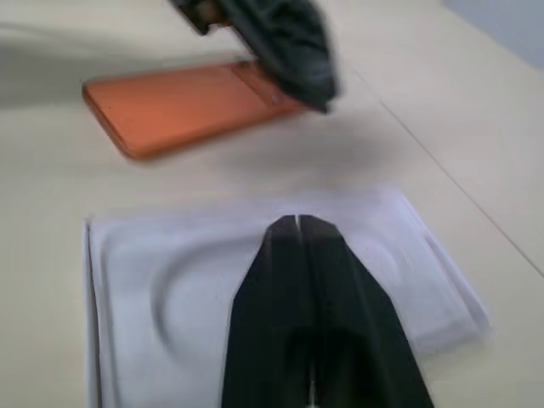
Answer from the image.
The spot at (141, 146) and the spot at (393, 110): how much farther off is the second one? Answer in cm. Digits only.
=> 12.5
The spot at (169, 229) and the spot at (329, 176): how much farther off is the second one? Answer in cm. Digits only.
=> 6.0
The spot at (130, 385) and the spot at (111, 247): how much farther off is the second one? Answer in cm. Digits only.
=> 3.3
